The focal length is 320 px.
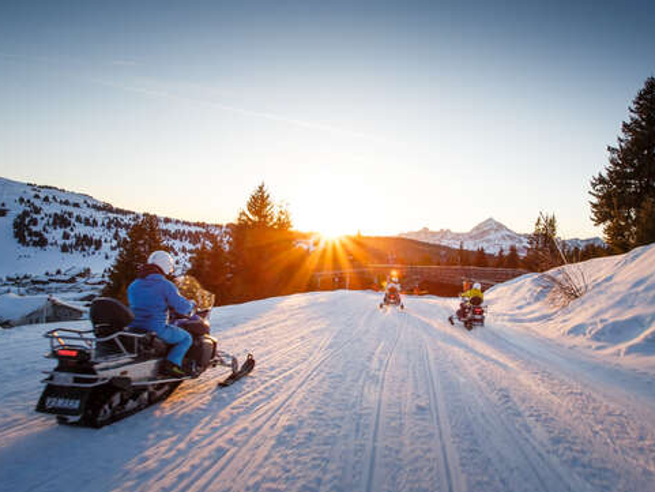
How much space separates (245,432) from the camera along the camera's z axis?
344 cm

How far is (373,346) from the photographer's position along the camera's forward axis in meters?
7.02

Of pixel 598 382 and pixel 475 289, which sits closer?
pixel 598 382

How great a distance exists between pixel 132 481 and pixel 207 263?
2318 cm

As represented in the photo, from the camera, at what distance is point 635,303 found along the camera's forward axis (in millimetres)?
6786

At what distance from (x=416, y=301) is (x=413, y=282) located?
62.4ft

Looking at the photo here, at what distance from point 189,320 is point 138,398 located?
111cm

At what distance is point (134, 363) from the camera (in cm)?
392

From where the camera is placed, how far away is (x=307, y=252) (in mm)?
29377

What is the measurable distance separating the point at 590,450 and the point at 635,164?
23.7 meters

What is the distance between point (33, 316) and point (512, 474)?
24.8 m

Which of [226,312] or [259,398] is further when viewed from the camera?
[226,312]

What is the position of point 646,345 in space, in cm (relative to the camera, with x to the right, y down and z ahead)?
(624, 196, 541)

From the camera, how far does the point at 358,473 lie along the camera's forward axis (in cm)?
269

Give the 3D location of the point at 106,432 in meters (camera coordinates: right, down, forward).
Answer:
(-2.20, 1.93, 3.51)

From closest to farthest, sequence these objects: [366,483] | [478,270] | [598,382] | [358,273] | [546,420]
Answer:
[366,483] < [546,420] < [598,382] < [478,270] < [358,273]

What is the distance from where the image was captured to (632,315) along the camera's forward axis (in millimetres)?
6447

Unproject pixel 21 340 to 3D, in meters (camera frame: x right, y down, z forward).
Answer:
(-5.68, 1.81, 6.74)

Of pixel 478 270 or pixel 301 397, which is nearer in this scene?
pixel 301 397

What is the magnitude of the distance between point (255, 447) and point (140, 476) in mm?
913

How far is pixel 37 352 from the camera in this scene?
5.99 meters

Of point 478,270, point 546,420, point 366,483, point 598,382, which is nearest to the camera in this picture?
point 366,483

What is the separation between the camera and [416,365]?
223 inches
